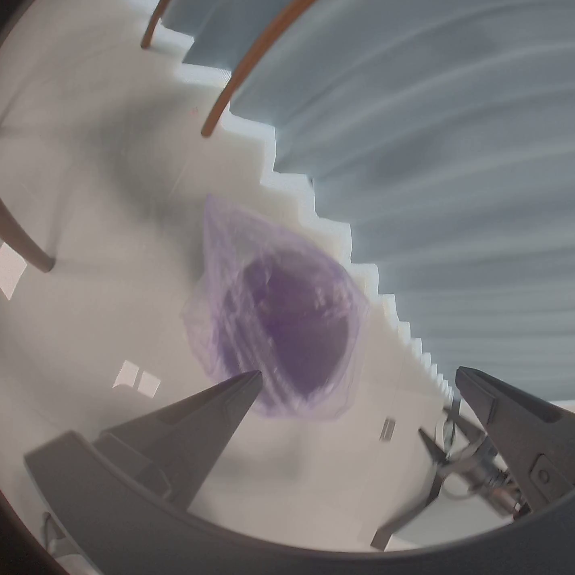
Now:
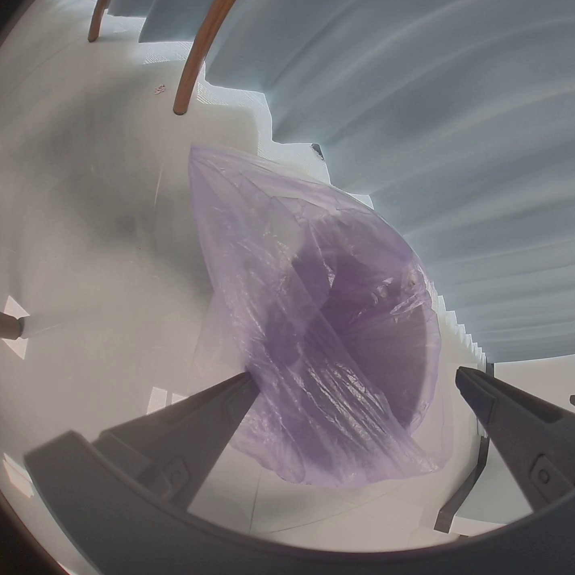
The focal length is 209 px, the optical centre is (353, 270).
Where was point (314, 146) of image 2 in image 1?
[307, 178]
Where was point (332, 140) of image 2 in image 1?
[322, 178]
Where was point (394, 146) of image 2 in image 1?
[367, 191]
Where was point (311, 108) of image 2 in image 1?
[305, 152]
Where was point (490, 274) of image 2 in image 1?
[452, 311]
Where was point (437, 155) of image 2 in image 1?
[405, 201]
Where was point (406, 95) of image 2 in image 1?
[383, 150]
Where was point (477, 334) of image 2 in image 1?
[443, 366]
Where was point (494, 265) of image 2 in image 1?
[457, 304]
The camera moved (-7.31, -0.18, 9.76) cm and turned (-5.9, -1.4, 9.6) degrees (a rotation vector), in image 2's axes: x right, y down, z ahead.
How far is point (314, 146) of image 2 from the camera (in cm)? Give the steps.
Match in image 1: (307, 178)
Lens distortion: too large to triangulate
Estimated depth ≈ 49.9 cm
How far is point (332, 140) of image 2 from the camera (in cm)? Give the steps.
Match in image 1: (322, 178)
Lens distortion: too large to triangulate
Estimated depth ≈ 44.8 cm
